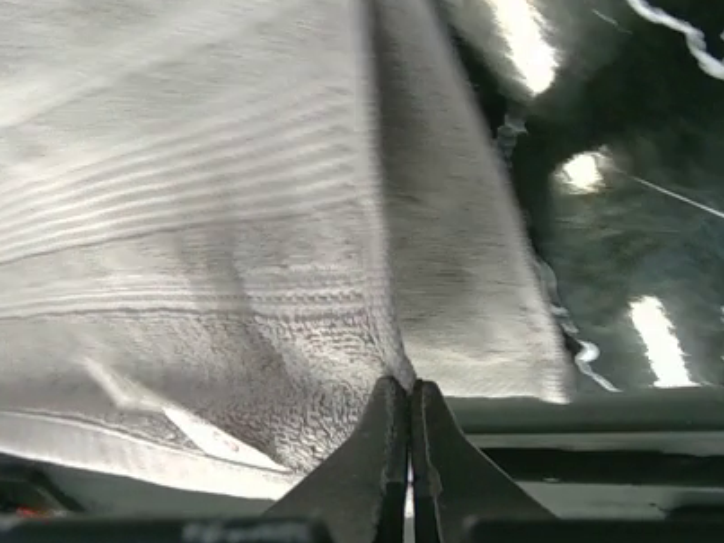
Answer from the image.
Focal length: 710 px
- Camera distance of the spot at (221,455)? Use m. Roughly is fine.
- About 0.25 metres.
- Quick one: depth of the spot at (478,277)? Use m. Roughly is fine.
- About 0.18 metres.
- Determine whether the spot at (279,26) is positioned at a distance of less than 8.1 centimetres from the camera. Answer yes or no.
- No.
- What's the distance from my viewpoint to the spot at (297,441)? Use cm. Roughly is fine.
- About 22 centimetres.
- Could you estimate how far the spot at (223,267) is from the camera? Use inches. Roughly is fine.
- About 9 inches.
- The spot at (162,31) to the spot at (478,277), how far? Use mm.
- About 99 millimetres.
